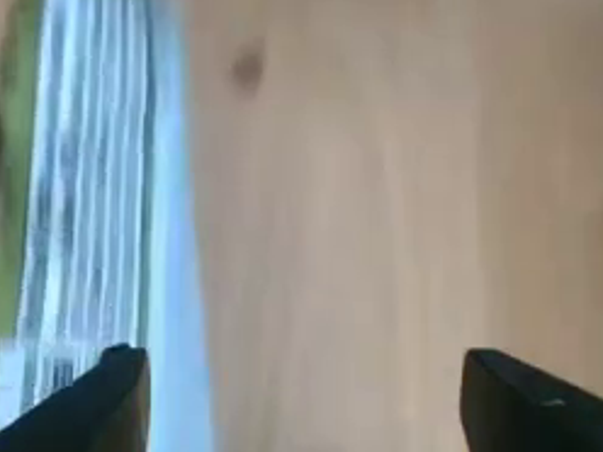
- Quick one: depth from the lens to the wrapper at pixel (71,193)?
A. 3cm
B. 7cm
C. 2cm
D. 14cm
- D. 14cm
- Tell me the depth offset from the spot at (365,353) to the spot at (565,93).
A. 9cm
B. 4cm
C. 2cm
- B. 4cm
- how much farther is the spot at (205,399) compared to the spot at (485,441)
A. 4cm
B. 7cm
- A. 4cm
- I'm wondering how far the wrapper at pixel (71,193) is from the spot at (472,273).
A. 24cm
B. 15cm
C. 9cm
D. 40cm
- C. 9cm
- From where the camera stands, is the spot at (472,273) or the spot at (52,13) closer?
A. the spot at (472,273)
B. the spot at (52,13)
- B. the spot at (52,13)
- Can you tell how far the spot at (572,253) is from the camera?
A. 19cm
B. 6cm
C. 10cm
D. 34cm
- A. 19cm
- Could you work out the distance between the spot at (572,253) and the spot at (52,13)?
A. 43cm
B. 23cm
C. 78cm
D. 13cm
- D. 13cm
